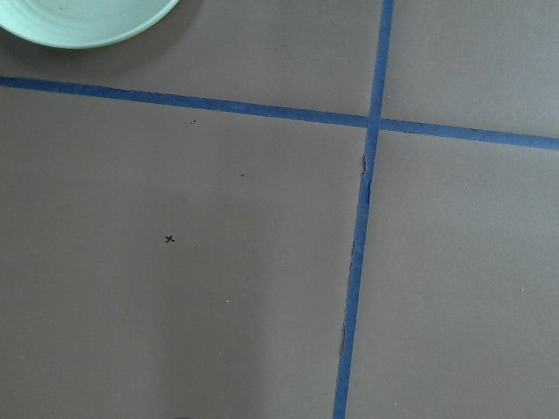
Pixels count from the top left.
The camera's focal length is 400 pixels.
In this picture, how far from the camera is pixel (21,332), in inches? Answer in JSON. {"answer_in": 14.1}
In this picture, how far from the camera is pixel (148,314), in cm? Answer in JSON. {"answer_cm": 35.7}
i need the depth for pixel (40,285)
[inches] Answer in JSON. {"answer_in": 14.2}
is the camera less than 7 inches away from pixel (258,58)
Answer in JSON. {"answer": false}
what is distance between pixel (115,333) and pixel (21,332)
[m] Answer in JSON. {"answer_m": 0.085}
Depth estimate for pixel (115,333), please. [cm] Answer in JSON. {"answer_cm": 35.7}
